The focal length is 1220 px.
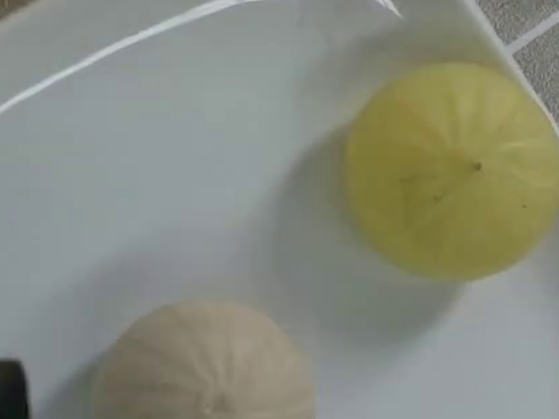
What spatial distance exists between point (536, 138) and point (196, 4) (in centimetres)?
9.4

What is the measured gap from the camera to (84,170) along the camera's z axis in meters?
0.309

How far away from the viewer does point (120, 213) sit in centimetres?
31.1

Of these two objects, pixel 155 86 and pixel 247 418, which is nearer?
pixel 247 418

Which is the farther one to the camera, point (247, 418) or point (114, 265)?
point (114, 265)

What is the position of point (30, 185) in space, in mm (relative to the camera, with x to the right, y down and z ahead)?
(-62, -6, 305)

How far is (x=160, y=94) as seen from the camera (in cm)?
31.6

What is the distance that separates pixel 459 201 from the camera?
29.6cm

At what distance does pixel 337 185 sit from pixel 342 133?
14 millimetres

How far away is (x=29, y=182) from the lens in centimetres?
30.5

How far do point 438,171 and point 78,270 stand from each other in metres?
0.093

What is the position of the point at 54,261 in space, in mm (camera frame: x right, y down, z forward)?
(-56, 13, 306)

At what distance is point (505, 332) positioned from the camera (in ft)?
1.109

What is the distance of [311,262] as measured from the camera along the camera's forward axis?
32.6 centimetres

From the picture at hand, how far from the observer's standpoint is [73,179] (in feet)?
1.012

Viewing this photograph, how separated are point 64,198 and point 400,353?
0.098 metres

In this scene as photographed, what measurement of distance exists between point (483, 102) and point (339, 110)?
0.144 feet

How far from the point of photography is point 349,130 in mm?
315

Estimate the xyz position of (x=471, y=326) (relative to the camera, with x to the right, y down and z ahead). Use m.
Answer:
(0.052, 0.031, 0.336)

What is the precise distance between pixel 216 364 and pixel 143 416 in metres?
0.020
